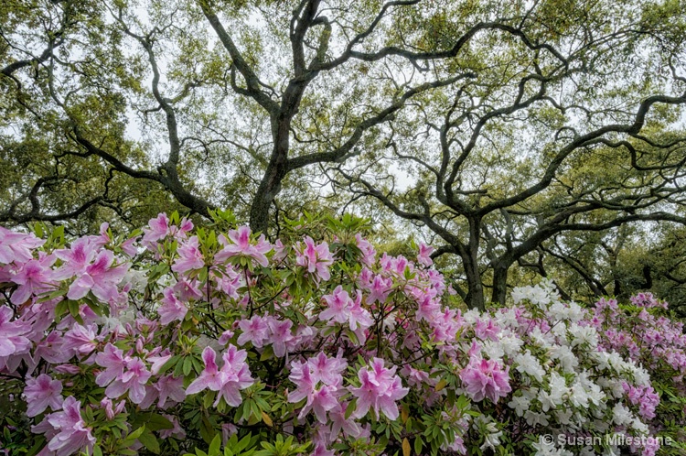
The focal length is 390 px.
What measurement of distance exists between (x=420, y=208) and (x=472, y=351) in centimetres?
1116

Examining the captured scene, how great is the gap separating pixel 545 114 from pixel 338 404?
10.5 metres

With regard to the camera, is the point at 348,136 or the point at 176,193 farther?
the point at 348,136

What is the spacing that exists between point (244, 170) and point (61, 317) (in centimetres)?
996

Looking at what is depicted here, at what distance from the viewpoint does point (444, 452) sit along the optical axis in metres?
1.66

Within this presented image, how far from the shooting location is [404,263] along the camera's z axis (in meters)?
1.60

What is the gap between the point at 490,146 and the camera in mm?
11906

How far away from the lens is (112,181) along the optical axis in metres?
10.6

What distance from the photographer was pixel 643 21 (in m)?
6.54

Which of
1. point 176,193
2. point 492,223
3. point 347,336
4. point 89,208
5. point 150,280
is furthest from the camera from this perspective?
point 492,223

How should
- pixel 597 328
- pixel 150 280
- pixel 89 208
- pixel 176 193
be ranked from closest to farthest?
1. pixel 150 280
2. pixel 597 328
3. pixel 176 193
4. pixel 89 208

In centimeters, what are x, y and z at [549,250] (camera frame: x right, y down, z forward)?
(672, 73, 1280)

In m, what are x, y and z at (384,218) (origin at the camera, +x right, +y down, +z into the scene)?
(1.43, -0.33, 13.53)

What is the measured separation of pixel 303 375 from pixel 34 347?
816 mm

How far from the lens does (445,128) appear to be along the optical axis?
32.0 ft

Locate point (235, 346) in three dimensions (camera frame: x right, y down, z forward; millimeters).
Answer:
(-347, 382, 1267)

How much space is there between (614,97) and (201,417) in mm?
10713

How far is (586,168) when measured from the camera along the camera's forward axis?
10.6 m

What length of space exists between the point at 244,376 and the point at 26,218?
10.4 metres

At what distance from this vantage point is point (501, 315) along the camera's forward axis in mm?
2572

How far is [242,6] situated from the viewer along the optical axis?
24.2 ft

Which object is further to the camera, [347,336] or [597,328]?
[597,328]

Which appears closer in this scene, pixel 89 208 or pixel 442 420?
pixel 442 420
